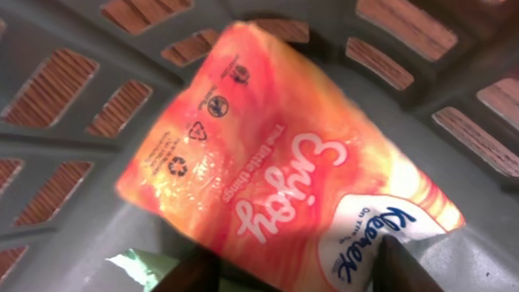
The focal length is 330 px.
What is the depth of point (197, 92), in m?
0.089
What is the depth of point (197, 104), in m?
0.089
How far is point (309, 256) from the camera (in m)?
0.089
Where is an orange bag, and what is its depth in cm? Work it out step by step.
Location: (267, 167)
Edges: (175, 99), (376, 245)
Apparent size = √((376 - 175)² + (245 - 99)²) = 248 px
Real size ≈ 6.8 cm
Distance = focal length · real size / apparent size = 330 · 6.8 / 248 = 9.0 cm
